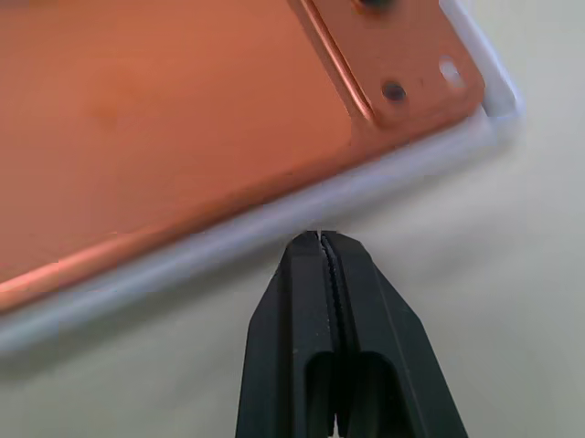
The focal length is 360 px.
how far is the spot at 326,328 from the spot at 314,252 in real life
I need it in cm.
Answer: The distance is about 2 centimeters.
What's the distance to the spot at 300,247 from the camera position? I need it in cm.
Answer: Around 8 centimeters.
Quick one: depth of the spot at 381,168? I need it in cm.
Answer: Its depth is about 10 centimeters.
By what amount is the spot at 424,77 deeper than the spot at 314,252? I need it in cm.
Answer: It's 2 centimeters deeper.
quick q: the spot at 379,325 farther from cam than the spot at 359,81? Return a boolean.
Answer: false
distance from camera to the spot at 326,328? I need it in cm.
Answer: That's 6 centimeters.
Q: distance between the spot at 379,325 and the spot at 424,77? I need it in cm.
Answer: It comes to 7 centimeters.
how far away is the spot at 359,81 from the spot at 300,247
I need it in cm.
Answer: About 5 centimeters, straight-line.
